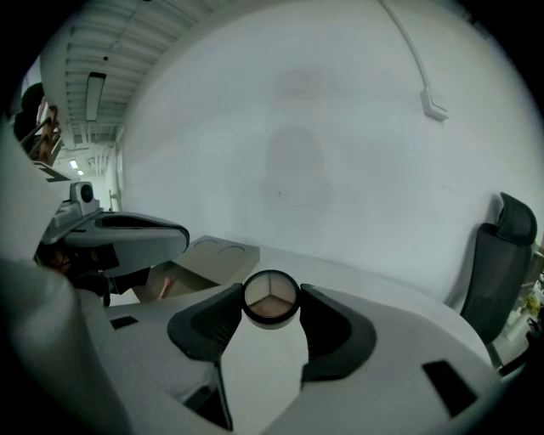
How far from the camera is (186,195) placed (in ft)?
2.064

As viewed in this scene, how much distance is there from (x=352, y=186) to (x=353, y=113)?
232mm

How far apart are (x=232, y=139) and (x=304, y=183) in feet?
1.102

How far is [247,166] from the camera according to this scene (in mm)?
455

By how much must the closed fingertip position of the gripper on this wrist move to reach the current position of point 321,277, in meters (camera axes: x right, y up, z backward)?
(0.153, -0.121, -0.241)

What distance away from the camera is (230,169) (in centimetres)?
48.5

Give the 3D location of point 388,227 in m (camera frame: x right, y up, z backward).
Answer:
(0.371, -0.027, -0.326)

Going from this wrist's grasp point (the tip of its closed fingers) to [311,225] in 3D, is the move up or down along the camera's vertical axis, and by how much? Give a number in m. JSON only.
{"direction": "up", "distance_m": 0.031}

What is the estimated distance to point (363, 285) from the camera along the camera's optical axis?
303 mm

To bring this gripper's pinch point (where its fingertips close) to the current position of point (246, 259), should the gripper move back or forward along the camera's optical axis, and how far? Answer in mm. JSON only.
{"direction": "forward", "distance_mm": 240}

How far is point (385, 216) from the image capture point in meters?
0.324

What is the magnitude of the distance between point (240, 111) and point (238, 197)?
35.0 centimetres

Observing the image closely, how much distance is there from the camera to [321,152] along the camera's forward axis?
0.355 metres

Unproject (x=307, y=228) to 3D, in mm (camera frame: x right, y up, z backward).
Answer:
(118, -34, -426)

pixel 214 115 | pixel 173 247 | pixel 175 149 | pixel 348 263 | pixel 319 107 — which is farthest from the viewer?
pixel 175 149

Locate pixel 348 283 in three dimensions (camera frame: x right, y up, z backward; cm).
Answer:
(22.3, -18.8, -31.9)

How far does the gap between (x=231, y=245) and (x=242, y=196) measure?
0.198 m

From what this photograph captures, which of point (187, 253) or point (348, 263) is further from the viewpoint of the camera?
point (348, 263)

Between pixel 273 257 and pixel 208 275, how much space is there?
223mm

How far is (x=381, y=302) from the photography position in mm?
244

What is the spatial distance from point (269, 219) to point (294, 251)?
0.502 feet

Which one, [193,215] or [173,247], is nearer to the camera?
[173,247]

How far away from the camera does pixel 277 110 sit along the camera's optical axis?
36.6cm

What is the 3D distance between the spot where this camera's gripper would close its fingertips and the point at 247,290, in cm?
1.8

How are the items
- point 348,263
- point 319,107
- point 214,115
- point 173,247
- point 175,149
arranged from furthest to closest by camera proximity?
point 175,149 > point 214,115 > point 348,263 > point 319,107 > point 173,247

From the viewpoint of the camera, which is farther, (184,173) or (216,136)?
(184,173)

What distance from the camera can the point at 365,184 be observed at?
33.0cm
